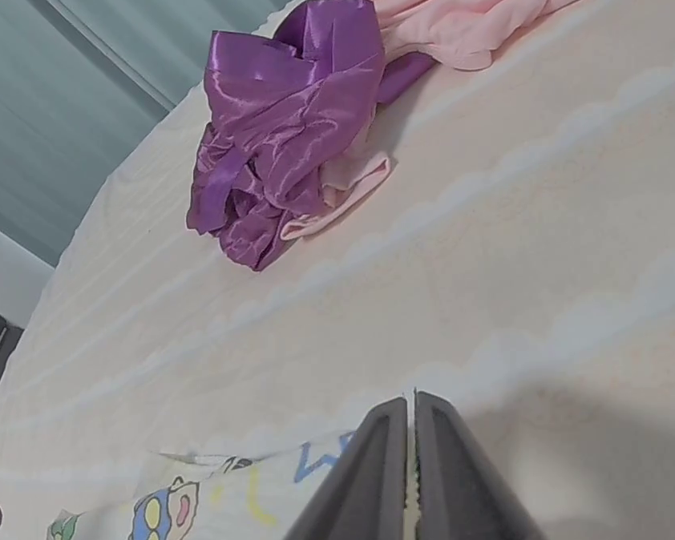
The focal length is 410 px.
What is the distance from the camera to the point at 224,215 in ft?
0.974

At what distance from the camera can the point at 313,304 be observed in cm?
20.6

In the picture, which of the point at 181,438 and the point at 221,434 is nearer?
the point at 221,434

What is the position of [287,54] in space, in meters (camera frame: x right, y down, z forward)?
(-0.036, -0.140, 0.250)

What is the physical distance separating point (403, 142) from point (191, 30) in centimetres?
145.2

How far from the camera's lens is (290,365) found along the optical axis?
0.641ft

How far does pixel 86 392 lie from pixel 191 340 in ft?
0.662

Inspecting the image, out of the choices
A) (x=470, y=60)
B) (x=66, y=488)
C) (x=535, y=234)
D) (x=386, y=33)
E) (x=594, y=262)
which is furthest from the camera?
(x=66, y=488)

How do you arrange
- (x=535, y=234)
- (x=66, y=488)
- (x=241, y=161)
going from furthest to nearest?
1. (x=66, y=488)
2. (x=241, y=161)
3. (x=535, y=234)

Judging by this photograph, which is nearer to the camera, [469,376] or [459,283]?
[469,376]

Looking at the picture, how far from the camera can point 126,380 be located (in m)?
0.326

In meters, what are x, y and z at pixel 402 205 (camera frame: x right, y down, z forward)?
(0.031, -0.030, 0.195)

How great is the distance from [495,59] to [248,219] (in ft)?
0.567

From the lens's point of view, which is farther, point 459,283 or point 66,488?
point 66,488

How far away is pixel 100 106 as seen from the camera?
61.20 inches

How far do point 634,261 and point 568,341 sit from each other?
0.031 m

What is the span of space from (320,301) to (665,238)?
148mm

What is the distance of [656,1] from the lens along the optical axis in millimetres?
134

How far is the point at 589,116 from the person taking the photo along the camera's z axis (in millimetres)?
139

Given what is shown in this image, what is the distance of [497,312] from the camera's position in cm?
13.4

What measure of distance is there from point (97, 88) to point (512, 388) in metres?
1.881

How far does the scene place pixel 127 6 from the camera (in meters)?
1.238

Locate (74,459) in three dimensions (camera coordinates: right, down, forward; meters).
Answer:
(-0.228, 0.170, 0.329)
